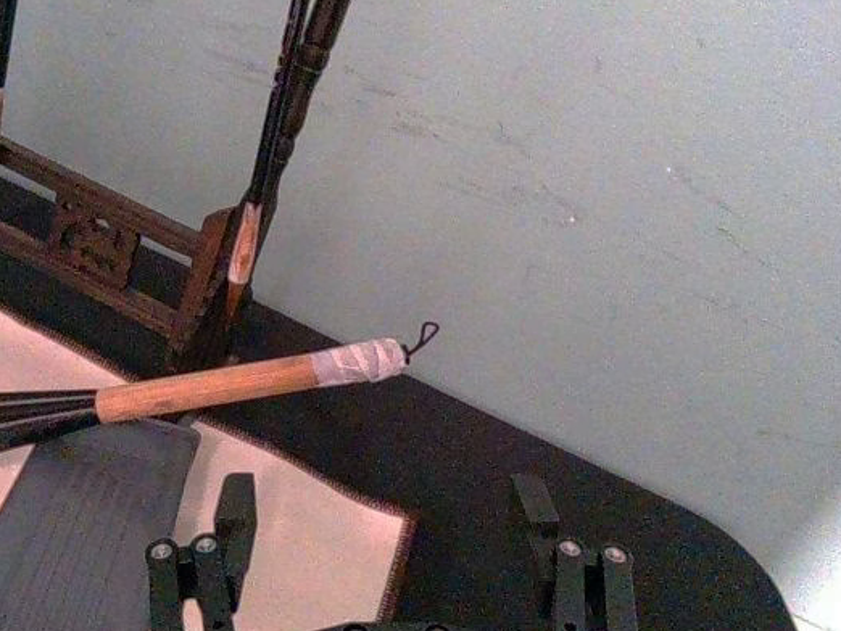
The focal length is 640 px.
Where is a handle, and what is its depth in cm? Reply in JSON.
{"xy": [366, 361], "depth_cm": 23.3}
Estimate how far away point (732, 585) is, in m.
0.39
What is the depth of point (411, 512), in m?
0.34
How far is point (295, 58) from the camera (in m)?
0.25
